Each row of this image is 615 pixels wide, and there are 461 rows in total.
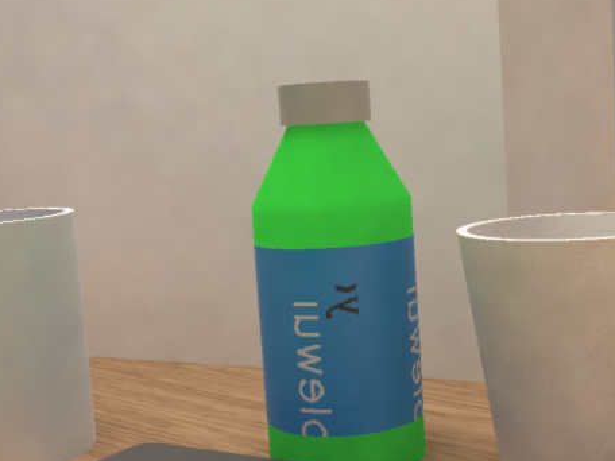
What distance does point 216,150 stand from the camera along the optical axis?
0.48 metres

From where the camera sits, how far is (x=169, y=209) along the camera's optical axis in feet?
1.64

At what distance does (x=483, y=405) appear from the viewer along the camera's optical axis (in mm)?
396

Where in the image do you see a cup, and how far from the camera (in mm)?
(579, 345), 281 mm

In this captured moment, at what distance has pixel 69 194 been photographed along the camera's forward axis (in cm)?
52.9

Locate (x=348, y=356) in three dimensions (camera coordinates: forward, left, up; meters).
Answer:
(0.318, -0.013, -0.039)

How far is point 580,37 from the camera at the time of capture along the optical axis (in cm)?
51.7

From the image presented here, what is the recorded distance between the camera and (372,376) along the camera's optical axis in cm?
32.1

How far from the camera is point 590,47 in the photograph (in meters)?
0.53

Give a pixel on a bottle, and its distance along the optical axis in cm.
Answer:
[337,289], 31.6 cm

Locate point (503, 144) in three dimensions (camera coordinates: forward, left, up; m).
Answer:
(0.412, -0.080, 0.035)

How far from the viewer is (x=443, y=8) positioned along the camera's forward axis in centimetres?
41.8
